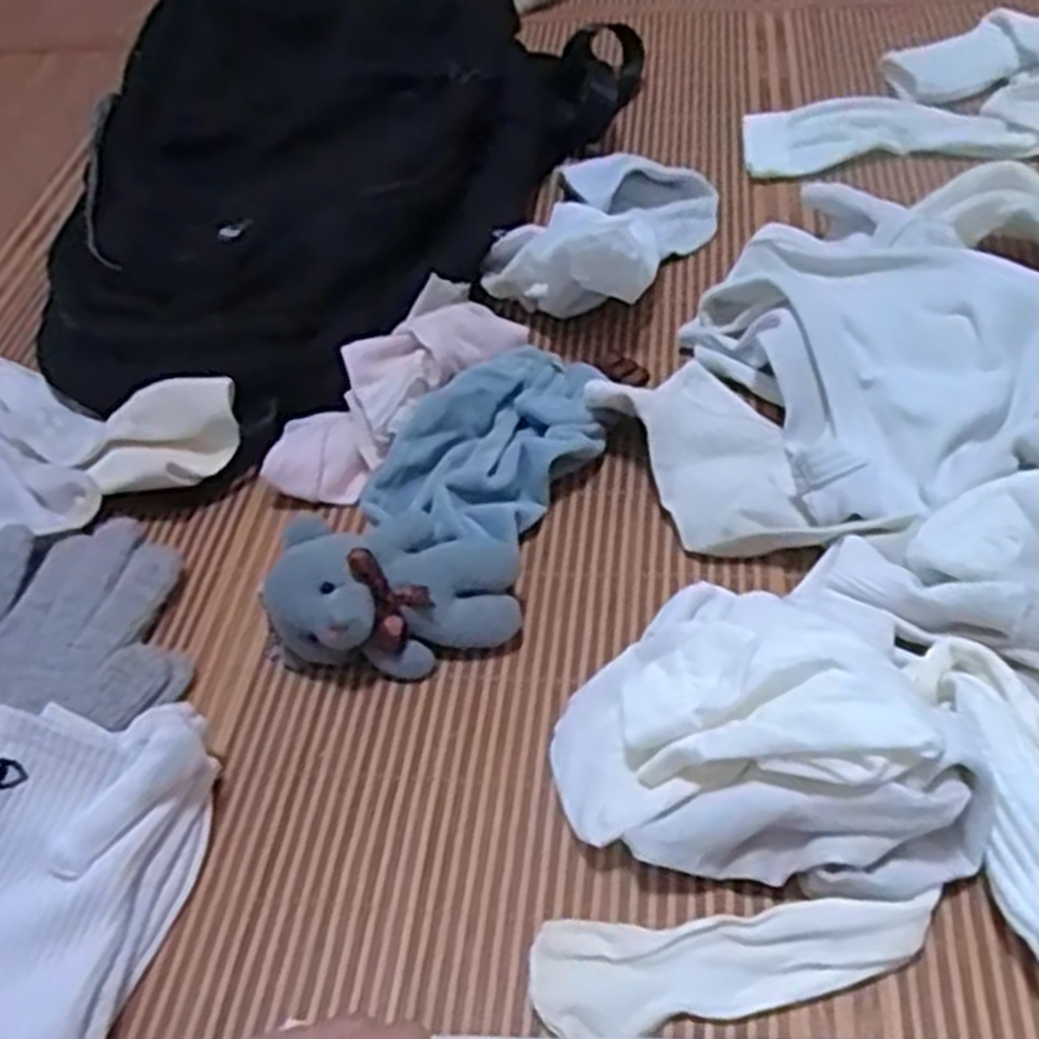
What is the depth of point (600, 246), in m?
0.57
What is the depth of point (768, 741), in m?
0.33
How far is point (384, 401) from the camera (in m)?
0.50
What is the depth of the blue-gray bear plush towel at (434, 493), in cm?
47.5
